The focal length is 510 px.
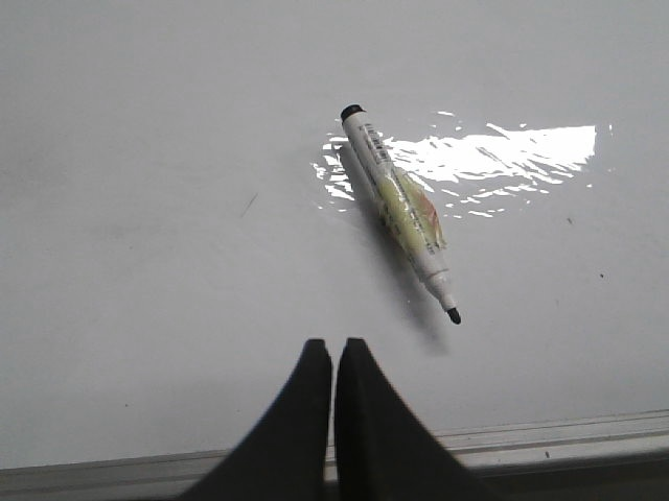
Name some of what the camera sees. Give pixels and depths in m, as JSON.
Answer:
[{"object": "uncapped marker", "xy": [399, 209], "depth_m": 0.265}, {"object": "board", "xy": [157, 262], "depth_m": 0.277}]

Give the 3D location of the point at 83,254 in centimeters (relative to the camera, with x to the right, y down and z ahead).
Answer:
(-13.4, 1.3, 27.7)

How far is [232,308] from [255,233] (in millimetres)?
43

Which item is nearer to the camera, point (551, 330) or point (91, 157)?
point (551, 330)

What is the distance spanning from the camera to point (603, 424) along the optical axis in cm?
25.4

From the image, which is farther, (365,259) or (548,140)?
(548,140)

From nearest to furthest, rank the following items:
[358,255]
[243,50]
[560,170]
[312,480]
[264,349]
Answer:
[312,480]
[264,349]
[358,255]
[560,170]
[243,50]

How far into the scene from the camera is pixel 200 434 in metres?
0.244

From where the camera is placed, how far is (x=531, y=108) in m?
0.322

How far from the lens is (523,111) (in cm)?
32.1

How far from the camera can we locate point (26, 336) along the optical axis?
259mm

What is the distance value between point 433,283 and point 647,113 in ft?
0.623

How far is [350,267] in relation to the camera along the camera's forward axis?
0.279 metres

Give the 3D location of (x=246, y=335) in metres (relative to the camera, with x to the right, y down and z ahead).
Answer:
(-0.045, 0.054, 0.264)

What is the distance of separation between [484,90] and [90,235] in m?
0.248

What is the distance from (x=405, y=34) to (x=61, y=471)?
306mm

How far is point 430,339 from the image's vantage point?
0.873ft

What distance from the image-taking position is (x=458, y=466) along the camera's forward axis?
0.068 meters
